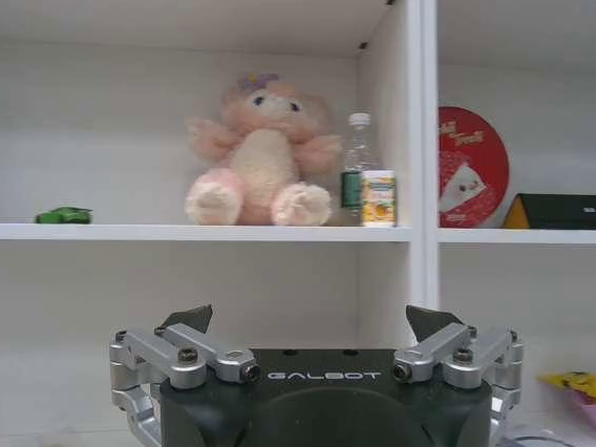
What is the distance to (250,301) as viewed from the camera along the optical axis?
0.731 m

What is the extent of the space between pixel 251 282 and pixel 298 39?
43.0 centimetres

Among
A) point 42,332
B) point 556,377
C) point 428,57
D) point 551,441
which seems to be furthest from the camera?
point 556,377

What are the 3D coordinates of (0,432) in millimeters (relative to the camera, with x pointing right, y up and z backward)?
(-492, -347, -669)

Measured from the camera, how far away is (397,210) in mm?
570

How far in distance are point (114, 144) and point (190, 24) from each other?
24.1cm

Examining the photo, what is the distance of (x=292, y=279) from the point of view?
0.742 m

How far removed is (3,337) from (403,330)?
64.7cm

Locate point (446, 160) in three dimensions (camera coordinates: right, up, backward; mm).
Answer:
(256, 110, -709)

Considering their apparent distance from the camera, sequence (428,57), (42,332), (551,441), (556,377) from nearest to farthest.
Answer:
(428,57) < (551,441) < (42,332) < (556,377)

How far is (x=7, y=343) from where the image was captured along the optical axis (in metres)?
0.674

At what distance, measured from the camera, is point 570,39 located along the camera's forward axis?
69.2 centimetres

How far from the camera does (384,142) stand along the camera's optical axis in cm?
62.1

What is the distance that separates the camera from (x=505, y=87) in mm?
811

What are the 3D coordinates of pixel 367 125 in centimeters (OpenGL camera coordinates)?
(10.8, 15.3, -63.8)

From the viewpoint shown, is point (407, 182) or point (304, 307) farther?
point (304, 307)

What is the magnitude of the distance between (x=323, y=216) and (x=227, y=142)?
0.205 meters

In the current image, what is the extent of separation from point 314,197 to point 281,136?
0.154 m

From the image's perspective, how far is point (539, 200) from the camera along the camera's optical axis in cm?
71.9

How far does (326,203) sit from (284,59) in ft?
1.167

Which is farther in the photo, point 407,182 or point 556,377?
point 556,377

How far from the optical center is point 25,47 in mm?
689

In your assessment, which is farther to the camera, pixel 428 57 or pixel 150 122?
pixel 150 122
